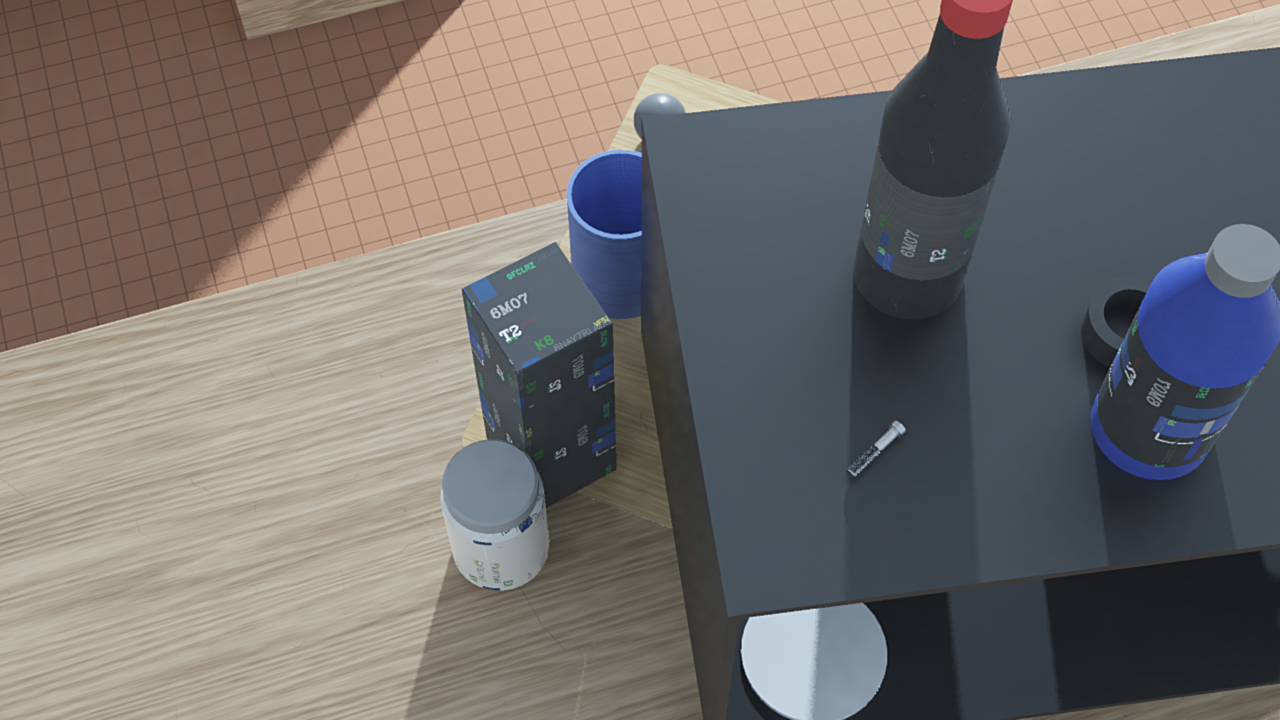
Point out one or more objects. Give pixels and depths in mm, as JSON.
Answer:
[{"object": "bottle", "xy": [935, 166], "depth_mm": 818}, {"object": "bolt", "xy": [877, 448], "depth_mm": 892}]

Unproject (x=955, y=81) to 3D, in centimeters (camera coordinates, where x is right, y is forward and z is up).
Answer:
(14.1, 78.5, 12.5)

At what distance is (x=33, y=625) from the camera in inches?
43.86

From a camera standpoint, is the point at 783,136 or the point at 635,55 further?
the point at 635,55

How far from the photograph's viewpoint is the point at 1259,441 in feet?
2.96

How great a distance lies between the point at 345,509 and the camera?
45.41 inches

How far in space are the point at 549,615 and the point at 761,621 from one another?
0.14 m

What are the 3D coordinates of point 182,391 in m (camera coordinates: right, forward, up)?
(-0.312, 1.196, -0.022)

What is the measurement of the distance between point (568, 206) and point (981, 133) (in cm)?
39.8

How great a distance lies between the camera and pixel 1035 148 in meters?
0.99

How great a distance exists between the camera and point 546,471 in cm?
110.8

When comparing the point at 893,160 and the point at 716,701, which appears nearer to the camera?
the point at 893,160

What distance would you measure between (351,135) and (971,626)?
1.28 m

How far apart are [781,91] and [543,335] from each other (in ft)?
4.17

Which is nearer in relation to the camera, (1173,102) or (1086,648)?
(1173,102)

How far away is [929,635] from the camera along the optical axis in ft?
3.62

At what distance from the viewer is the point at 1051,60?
2226 mm

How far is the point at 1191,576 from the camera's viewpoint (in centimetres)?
112.4
